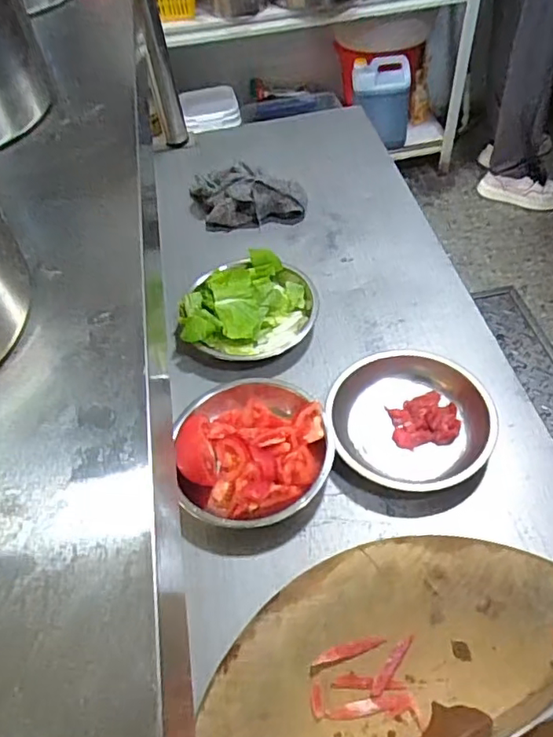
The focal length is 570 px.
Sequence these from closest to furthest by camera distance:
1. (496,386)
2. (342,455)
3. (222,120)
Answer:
(342,455), (496,386), (222,120)

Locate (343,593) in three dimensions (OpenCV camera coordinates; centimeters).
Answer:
(4.8, 16.2, 40.8)

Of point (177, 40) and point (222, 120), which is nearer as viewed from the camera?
point (177, 40)

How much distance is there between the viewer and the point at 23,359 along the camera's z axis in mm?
238

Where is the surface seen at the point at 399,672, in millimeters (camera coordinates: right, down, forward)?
(82, 202, 376)

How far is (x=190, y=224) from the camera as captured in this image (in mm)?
771

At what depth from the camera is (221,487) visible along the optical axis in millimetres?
506

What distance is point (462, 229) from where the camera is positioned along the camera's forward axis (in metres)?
1.879

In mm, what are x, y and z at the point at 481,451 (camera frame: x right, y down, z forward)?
(186, 75, 512)

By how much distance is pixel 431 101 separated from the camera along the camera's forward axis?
6.387 ft

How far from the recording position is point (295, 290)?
0.637 metres

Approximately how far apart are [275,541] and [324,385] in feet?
0.577

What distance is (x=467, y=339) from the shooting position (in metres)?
0.592

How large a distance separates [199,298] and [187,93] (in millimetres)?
1459

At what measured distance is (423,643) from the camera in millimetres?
385

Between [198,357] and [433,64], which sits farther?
[433,64]

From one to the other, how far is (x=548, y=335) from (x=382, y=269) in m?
1.077

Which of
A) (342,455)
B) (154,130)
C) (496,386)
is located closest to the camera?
(342,455)

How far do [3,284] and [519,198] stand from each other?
1907 mm

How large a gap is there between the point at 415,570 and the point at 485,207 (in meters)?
1.767

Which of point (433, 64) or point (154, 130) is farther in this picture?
point (433, 64)

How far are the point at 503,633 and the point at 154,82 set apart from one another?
2.565 ft

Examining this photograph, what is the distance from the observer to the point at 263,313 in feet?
1.975
